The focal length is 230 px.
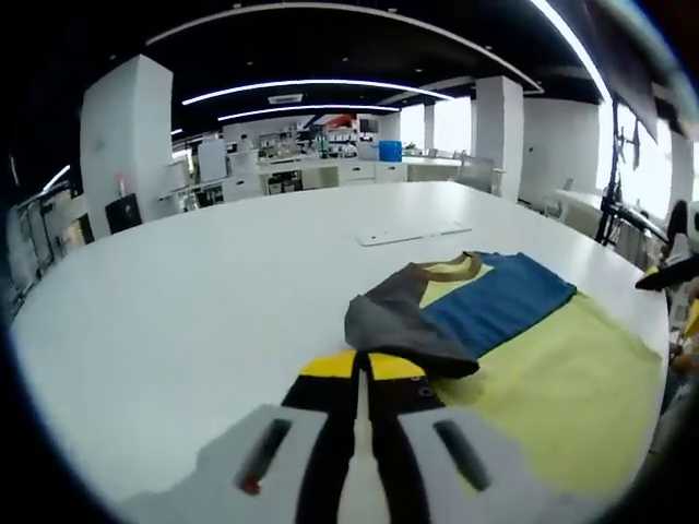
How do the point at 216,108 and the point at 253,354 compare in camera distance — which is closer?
the point at 253,354

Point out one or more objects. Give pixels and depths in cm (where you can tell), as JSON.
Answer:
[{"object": "garment", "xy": [471, 310], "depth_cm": 25.0}, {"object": "dark grey sleeve", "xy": [398, 328]}, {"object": "thin white strip", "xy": [413, 233], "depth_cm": 48.5}, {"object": "pale yellow template", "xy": [546, 383]}]

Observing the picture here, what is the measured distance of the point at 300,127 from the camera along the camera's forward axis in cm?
612.4

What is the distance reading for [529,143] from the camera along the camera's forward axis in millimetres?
3659

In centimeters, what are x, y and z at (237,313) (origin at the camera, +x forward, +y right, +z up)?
(26.2, -15.7, -7.3)

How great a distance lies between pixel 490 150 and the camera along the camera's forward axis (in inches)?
141.75

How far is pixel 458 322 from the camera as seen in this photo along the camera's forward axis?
0.234 m

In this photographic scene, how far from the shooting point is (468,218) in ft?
1.916

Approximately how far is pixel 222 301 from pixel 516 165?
4980mm

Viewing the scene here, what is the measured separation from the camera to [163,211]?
1.797 metres

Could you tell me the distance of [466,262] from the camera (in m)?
0.358

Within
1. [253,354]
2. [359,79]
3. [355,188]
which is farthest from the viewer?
[359,79]

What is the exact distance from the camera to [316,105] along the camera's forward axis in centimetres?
576.3

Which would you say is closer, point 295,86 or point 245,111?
point 295,86

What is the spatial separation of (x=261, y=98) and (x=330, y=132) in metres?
2.230

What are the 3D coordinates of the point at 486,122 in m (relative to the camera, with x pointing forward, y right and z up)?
(3.482, 2.511, 2.646)

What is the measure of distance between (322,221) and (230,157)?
1934 mm

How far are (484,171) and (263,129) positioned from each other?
20.609ft
